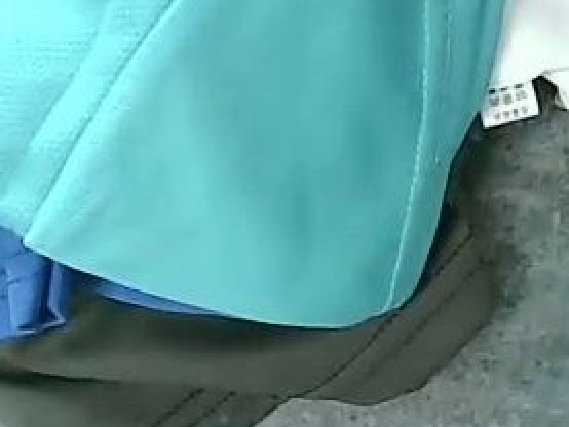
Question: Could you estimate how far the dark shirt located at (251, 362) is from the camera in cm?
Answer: 22.7 centimetres.

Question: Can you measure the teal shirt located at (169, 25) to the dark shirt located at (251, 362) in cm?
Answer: 9.0 centimetres.

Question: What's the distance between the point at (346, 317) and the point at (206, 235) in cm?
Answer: 4.0 centimetres.

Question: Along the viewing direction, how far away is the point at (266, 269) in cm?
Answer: 19.5 centimetres.

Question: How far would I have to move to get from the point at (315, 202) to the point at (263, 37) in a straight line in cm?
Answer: 3.6 centimetres.

